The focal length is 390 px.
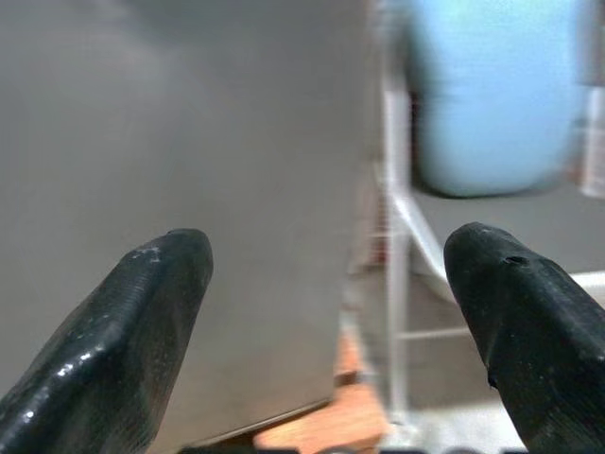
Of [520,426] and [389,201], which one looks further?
[389,201]

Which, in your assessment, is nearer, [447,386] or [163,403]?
[163,403]

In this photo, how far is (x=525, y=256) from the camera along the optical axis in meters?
0.077

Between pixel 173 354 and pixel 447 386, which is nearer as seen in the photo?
pixel 173 354

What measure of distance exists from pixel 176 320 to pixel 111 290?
15 mm

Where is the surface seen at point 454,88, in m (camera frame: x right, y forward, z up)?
(0.252, 0.646, 0.236)

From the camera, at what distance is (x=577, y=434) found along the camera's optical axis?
6.1 centimetres

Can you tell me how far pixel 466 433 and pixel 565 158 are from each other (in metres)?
0.593

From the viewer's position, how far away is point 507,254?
0.079 meters

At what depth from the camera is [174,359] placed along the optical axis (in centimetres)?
7.8

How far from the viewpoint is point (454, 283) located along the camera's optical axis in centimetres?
9.8

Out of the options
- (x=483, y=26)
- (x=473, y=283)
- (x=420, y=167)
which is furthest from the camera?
(x=420, y=167)

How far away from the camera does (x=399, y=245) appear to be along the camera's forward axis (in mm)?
736

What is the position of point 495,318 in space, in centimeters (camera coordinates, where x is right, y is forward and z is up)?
(3.9, 7.8, -1.9)

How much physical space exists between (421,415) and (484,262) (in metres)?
0.859

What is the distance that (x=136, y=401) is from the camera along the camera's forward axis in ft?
0.212

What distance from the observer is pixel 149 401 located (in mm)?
69

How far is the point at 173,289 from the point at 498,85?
0.719 meters

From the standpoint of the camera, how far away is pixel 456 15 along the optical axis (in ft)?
1.989

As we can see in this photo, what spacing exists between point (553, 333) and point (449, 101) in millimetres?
675

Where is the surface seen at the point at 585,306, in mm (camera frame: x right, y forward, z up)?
(46, 63, -13)

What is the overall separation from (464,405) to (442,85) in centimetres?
66.6

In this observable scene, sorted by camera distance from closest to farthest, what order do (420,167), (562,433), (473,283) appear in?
(562,433) < (473,283) < (420,167)
